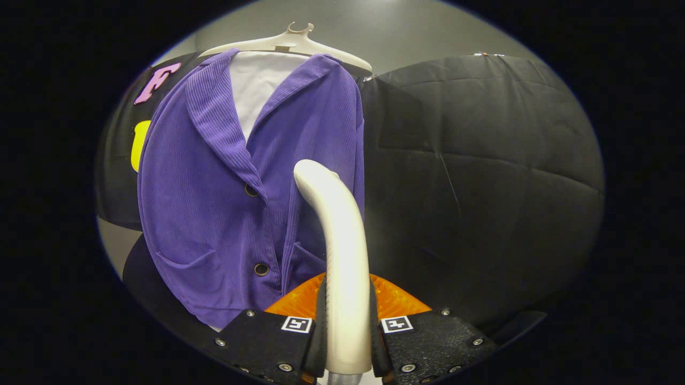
Need to know the nearer one: the spot at pixel 406,301 or the purple ribbed jacket located at 225,187. (Use "can't see it" if it's out of view.) Between the spot at pixel 406,301 and the purple ribbed jacket located at 225,187, the one closer to the camera is the spot at pixel 406,301.
How far is the spot at pixel 421,224 to the spot at pixel 354,170? The Euclidean distance from the spot at pixel 421,224 to the spot at pixel 354,170 measures 43.6 centimeters.
